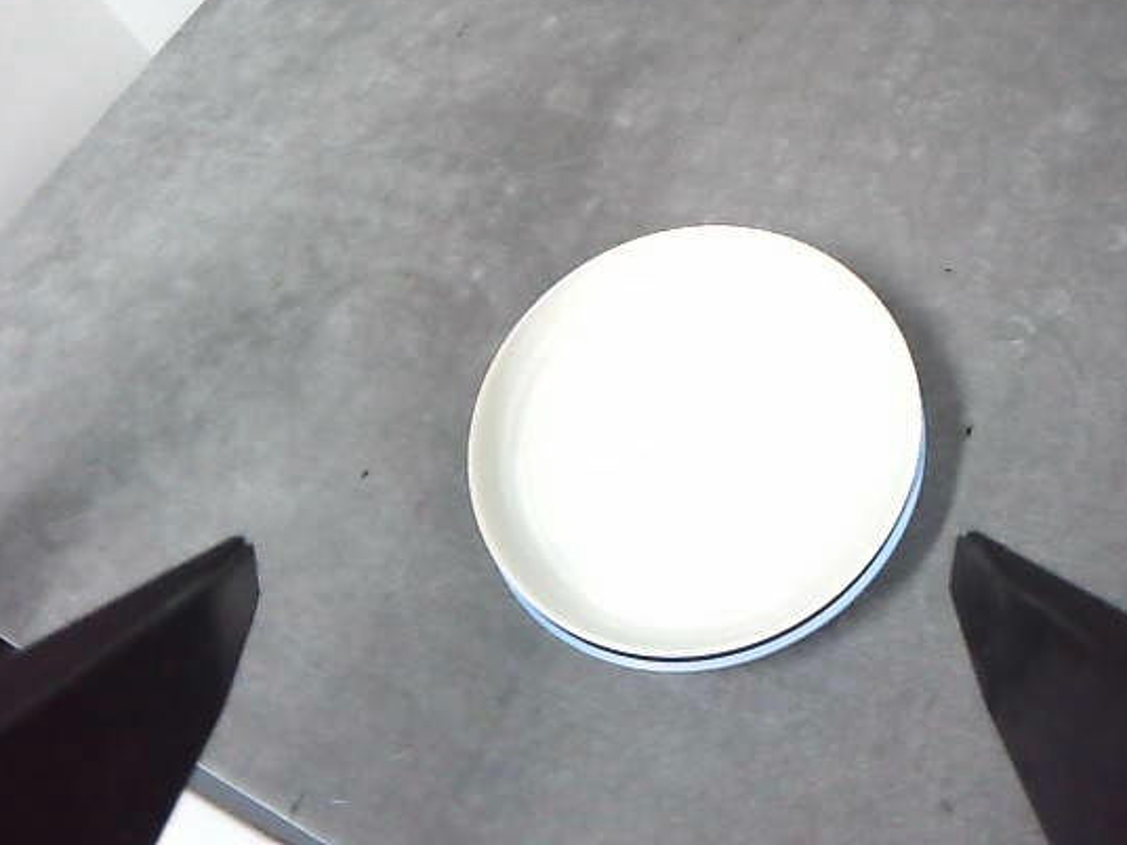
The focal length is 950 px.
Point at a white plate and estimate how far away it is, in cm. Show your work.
Location: (694, 434)
Edge pixels: (491, 552), (906, 344)
Apparent size = √((906 − 491)² + (552 − 344)²) = 464 px
True size ≈ 20.2 cm
Distance from the camera = focal length × true size / apparent size = 950 × 20.2 / 464 = 41.4 cm
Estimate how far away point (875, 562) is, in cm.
36.2
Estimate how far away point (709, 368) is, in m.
0.454
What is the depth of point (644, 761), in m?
0.373
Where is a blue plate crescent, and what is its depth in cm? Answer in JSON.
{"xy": [884, 555], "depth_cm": 36.5}
